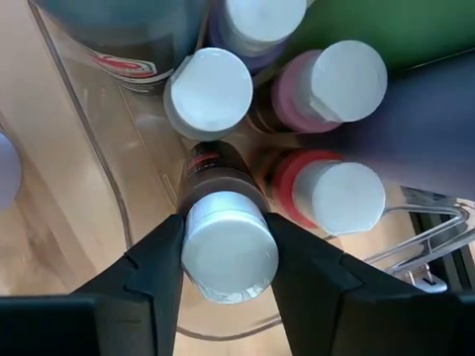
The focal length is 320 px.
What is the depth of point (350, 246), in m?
0.226
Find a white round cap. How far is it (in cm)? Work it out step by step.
Pixel: (341, 90)
Edge pixels: (330, 121), (357, 41)
Size in pixels = √((357 − 330)² + (121 − 41)²) = 84 px
True size ≈ 2.8 cm
Depth = focal length × true size ÷ size in pixels = 320 × 2.8 ÷ 84 = 10.7 cm
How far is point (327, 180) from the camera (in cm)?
11.2
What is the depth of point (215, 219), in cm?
8.6
